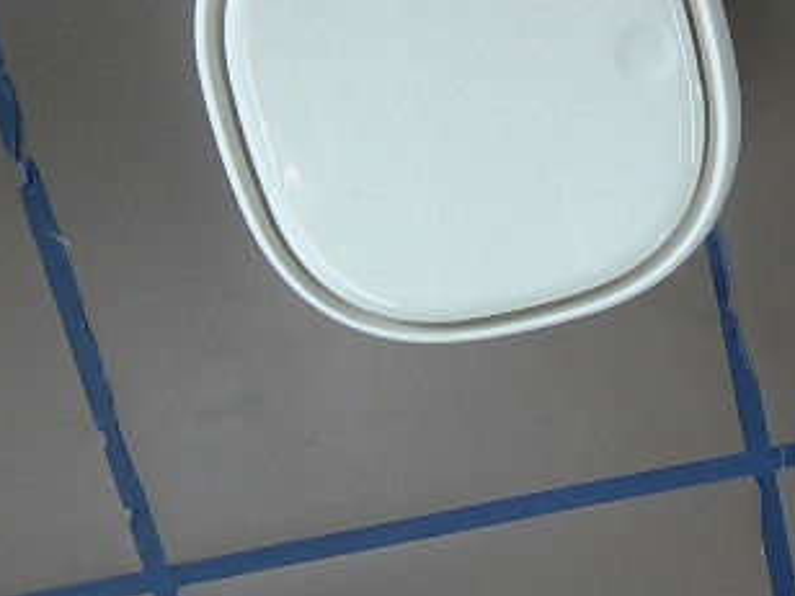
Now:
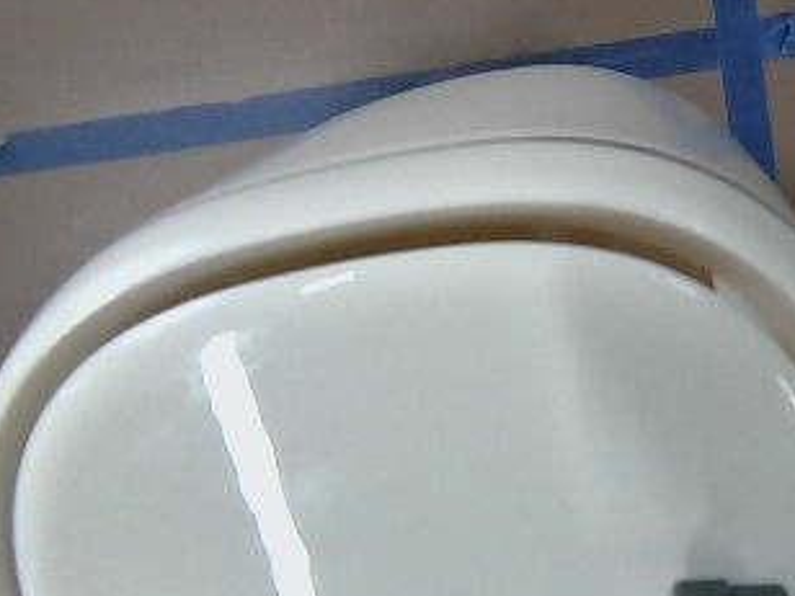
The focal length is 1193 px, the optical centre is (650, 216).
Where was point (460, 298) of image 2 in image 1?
out of view
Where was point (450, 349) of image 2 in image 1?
out of view
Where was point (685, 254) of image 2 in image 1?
out of view
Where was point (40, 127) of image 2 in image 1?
out of view
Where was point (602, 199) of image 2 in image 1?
out of view
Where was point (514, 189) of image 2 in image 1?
out of view
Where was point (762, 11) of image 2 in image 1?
out of view
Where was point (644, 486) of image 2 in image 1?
out of view
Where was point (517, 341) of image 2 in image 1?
out of view
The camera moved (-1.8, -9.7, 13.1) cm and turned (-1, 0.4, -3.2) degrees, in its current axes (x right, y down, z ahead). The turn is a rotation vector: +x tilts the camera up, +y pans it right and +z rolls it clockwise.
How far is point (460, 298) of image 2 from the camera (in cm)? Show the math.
Same point in image 1: out of view, so can't triangulate
Depth ≈ 14.6 cm
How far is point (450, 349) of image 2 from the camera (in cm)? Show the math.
Same point in image 1: out of view, so can't triangulate
Depth ≈ 14.7 cm
